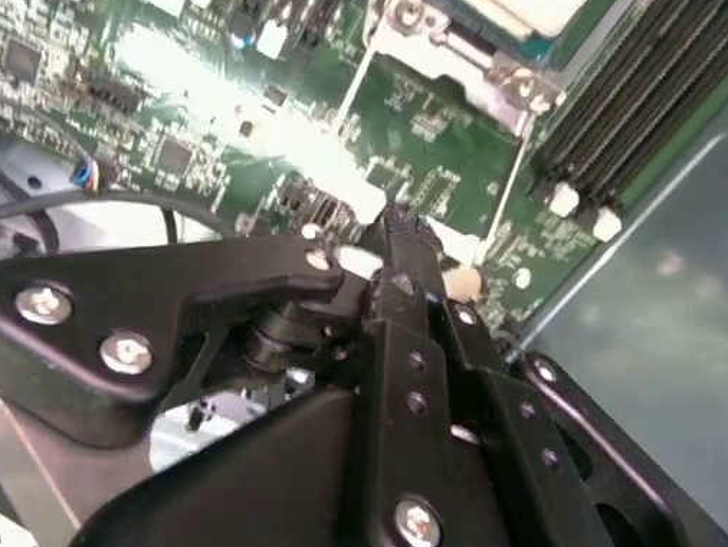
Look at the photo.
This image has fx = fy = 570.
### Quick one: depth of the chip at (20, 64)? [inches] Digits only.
7.7

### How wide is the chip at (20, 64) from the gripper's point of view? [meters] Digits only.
0.012

